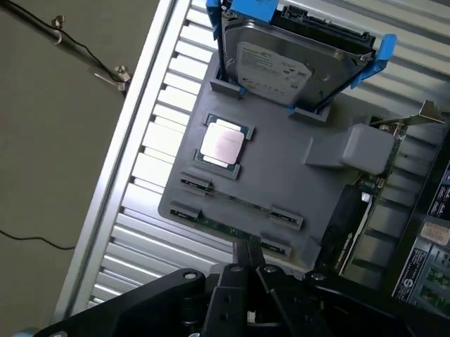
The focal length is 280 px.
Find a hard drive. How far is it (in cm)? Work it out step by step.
Pixel: (297, 60)
Edge pixels: (222, 31), (353, 79)
Size in the image = sqrt((353 - 222)^2 + (79 - 31)^2) = 140 px
Real size ≈ 10.0 cm
Depth = focal length * real size / size in the image = 280 * 10.0 / 140 = 20.0 cm
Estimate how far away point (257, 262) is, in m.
0.12
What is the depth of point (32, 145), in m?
1.28
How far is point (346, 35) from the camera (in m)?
0.17
